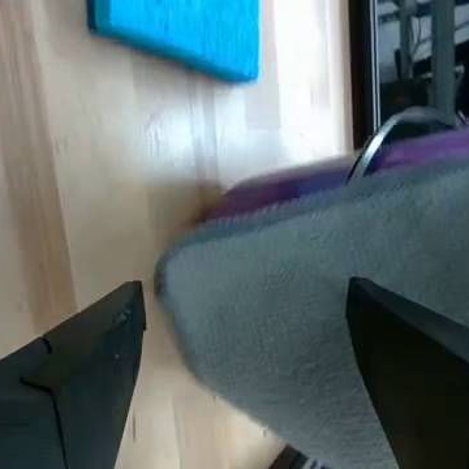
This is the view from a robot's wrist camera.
Distance the end effector must still advance to draw even with the blue sponge at (197, 31)?
A: 118 millimeters
B: 61 millimeters
A
Do you need to move left to be aligned with the grey cloth at (448, 229)?
A: Yes
B: No
B
left or right of the jaws: the blue sponge at (197, 31)
A: right
B: left
B
Say whether I should move up or down, in my camera's view, to point at the blue sponge at (197, 31).
A: down
B: up
B
